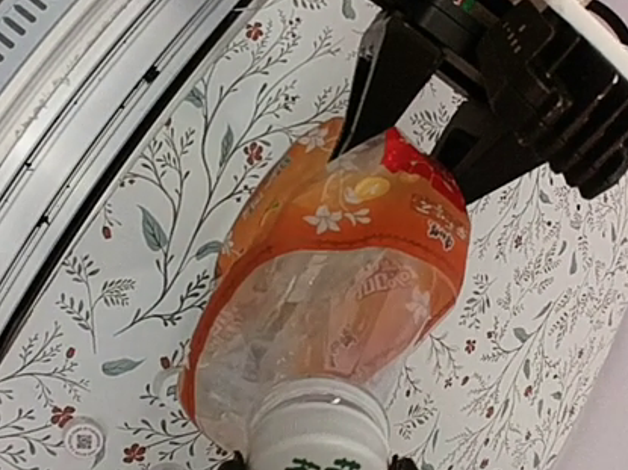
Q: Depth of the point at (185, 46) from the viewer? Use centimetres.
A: 33.6 cm, roughly.
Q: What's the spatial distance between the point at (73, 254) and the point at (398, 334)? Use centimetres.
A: approx 25.7 cm
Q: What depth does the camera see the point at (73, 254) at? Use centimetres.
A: That's 31.5 cm.
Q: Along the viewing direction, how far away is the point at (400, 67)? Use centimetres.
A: Around 15.7 cm.
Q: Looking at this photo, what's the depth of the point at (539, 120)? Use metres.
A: Estimated at 0.092 m.
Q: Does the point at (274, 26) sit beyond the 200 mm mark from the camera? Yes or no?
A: yes
